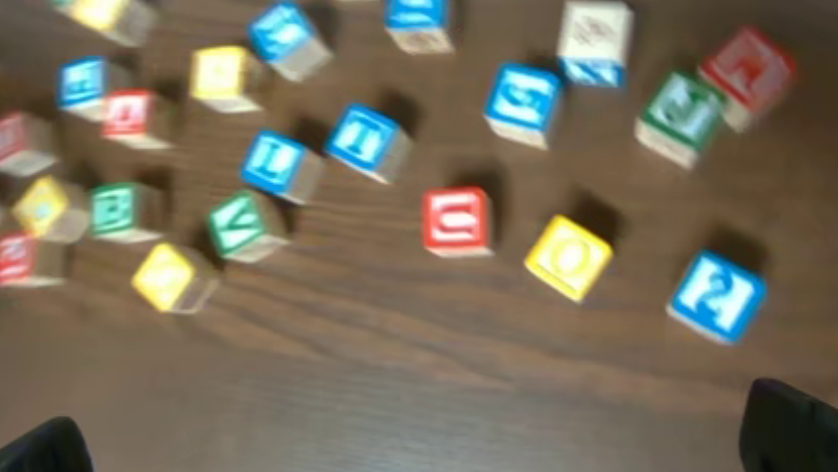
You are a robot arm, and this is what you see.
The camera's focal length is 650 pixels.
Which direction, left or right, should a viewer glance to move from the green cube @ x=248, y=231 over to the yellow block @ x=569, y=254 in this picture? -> right
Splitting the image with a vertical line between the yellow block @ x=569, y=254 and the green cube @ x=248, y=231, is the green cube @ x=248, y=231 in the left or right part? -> left
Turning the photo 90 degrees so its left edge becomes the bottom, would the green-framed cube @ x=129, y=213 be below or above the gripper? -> below
